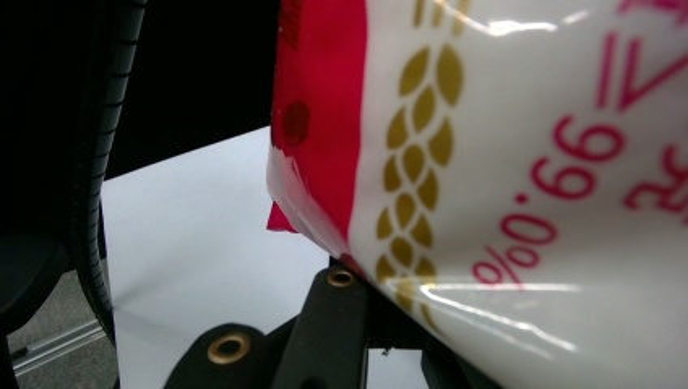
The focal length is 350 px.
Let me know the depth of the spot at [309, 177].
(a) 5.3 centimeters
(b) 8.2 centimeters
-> (b)
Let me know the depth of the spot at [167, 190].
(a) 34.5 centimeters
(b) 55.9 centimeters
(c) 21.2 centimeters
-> (a)
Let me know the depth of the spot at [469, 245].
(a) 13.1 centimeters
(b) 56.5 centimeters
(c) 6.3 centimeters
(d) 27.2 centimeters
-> (c)
